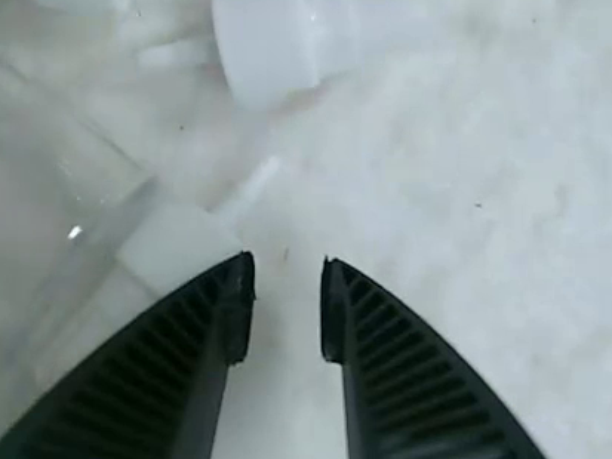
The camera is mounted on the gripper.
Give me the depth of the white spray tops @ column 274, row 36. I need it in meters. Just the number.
0.128

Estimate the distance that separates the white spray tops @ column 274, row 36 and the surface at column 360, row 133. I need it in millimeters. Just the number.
29

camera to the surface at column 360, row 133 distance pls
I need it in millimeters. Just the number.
143

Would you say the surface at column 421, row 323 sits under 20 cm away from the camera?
Yep.

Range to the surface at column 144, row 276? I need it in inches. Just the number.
5.4

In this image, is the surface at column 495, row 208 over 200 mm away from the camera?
Nope.

